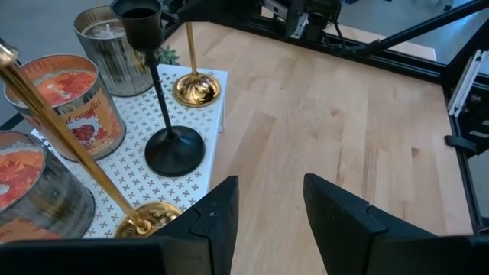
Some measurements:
To center on the brass stemmed holder @ (141, 220), the arm must translate left.
The up/down move of the end effector in its own frame that lines it up with the brass stemmed holder @ (141, 220) is 75 millimeters down.
Looking through the camera, the black stemmed holder @ (176, 147) is about 268 millimeters away.
To be level with the brass stemmed holder @ (141, 220), the gripper must still advance 69 millimeters.
Centering the tool tip on the black stemmed holder @ (176, 147) calls for a sideways translation of 87 millimeters left.
